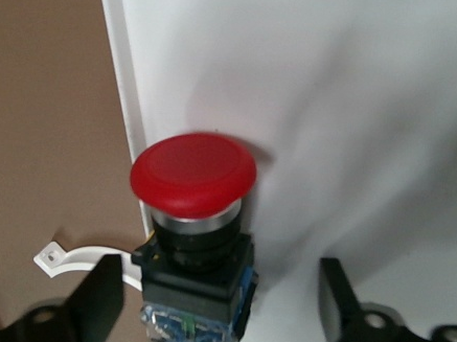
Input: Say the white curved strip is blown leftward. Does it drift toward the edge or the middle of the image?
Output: The edge
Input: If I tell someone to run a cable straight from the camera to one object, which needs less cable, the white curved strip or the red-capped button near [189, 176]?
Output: The red-capped button
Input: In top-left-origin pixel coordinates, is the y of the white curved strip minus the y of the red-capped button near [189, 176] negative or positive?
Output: Positive
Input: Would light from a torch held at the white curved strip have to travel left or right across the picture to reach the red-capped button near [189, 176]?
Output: Right
